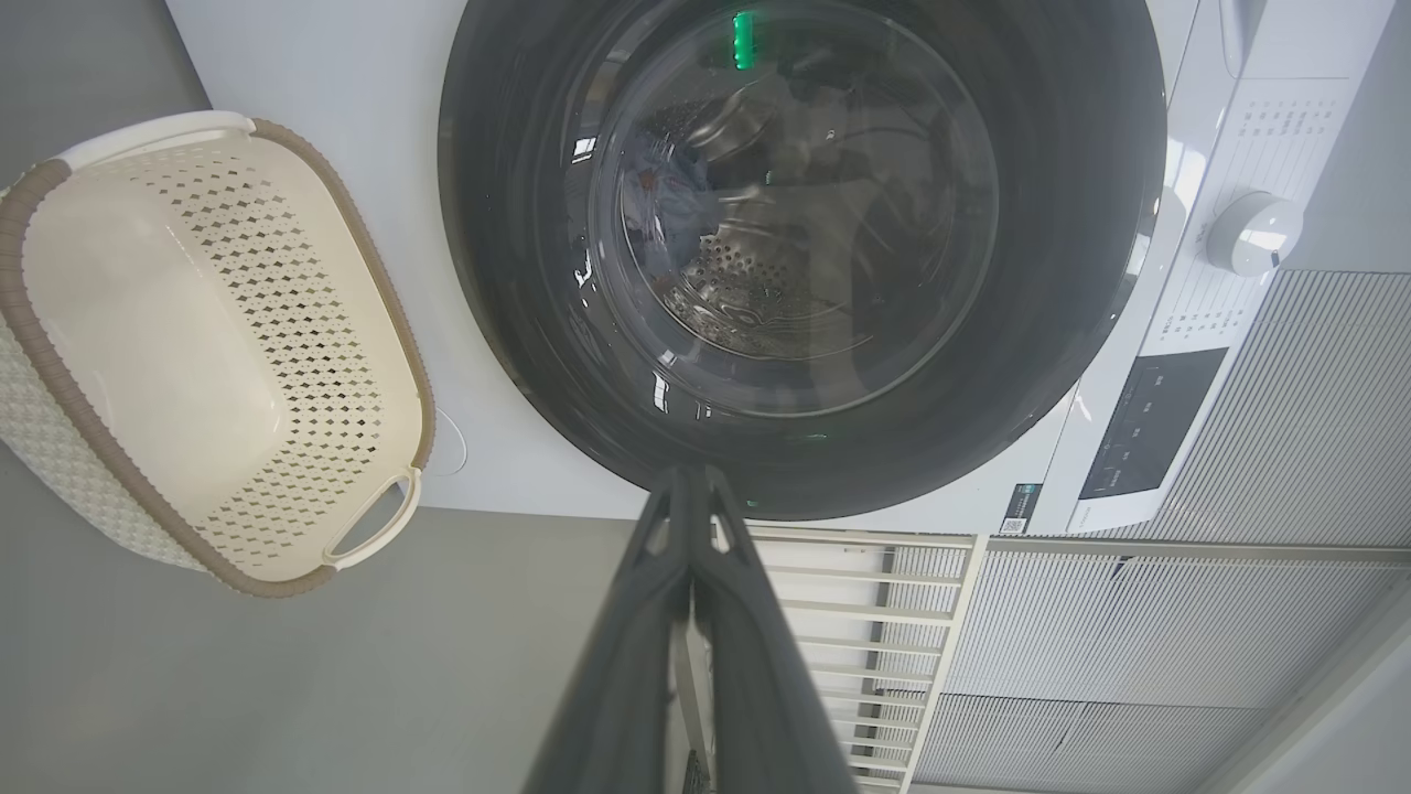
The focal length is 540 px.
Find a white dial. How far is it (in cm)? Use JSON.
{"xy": [1257, 229], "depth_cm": 32.6}
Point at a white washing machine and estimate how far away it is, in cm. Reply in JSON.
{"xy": [472, 106], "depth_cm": 33.5}
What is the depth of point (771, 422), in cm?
44.4
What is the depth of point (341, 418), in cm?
46.9
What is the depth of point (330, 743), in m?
0.50
